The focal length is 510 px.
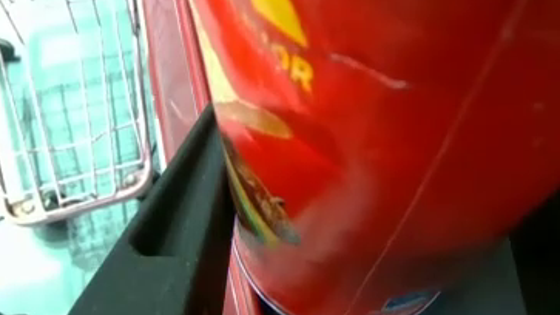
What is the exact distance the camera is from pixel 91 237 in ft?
3.588

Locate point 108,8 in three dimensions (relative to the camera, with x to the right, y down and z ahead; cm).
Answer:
(-42.9, -37.6, 128.5)

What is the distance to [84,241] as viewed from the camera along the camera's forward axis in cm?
109.1

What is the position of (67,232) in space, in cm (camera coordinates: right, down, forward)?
(-44.0, 15.3, 110.3)

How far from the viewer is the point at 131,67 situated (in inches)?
48.73

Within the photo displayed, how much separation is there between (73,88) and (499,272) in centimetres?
122.9

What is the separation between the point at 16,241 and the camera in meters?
1.100

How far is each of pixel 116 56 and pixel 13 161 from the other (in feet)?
1.080

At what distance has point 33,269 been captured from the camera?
107.0cm

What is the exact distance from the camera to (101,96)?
121.7 cm

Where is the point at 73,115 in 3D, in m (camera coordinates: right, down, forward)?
(-0.473, -0.100, 1.199)

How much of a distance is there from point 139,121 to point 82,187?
181 millimetres

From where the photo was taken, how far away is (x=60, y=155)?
115.2cm

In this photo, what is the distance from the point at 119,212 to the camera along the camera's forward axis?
1.109 metres

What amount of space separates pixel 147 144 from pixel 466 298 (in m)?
1.018

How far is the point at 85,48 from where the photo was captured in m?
1.274
